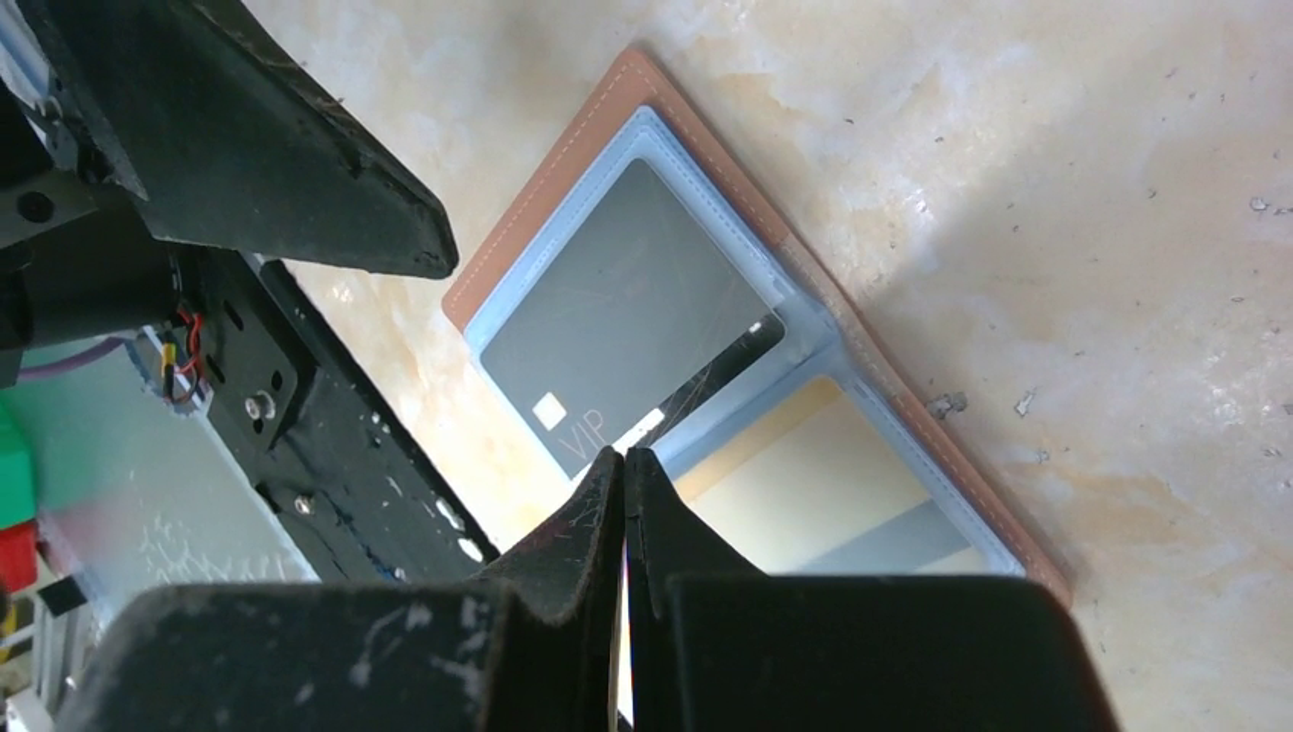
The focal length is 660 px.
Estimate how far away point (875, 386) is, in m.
0.146
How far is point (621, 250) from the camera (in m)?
0.166
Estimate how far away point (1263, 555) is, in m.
0.121
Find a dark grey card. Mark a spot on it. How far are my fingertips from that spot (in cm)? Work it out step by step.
Where the fingertips would meet: at (629, 461), depth: about 14.9 cm
Dark grey card: at (644, 324), depth: about 16.9 cm
Ahead = object depth - fingertip depth = 16.9 - 14.9 = 2.0 cm
Right of the fingertips: about 0.3 cm
Down from the fingertips: about -3.2 cm
Straight-line distance = sqrt(ahead^2 + right^2 + down^2) = sqrt(2.0^2 + 0.3^2 + (-3.2)^2) = 3.8 cm
